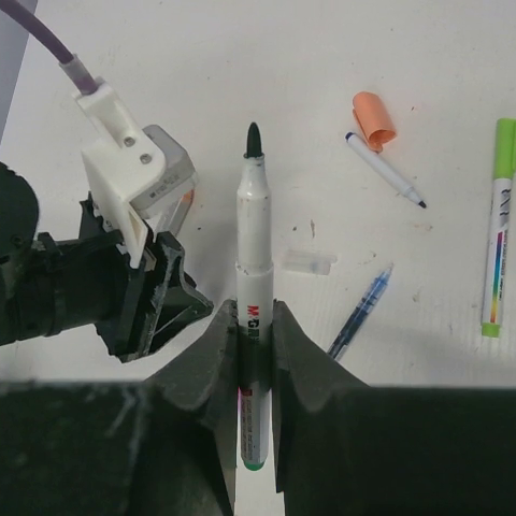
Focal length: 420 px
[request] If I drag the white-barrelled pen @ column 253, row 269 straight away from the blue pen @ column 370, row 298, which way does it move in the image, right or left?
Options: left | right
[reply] left
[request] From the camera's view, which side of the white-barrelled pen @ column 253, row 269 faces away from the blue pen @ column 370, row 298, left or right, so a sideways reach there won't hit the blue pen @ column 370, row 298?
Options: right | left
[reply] left
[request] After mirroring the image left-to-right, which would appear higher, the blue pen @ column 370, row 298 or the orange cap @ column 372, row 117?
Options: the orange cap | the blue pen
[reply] the orange cap
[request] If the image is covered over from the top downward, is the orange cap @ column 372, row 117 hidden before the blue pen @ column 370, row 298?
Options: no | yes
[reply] yes
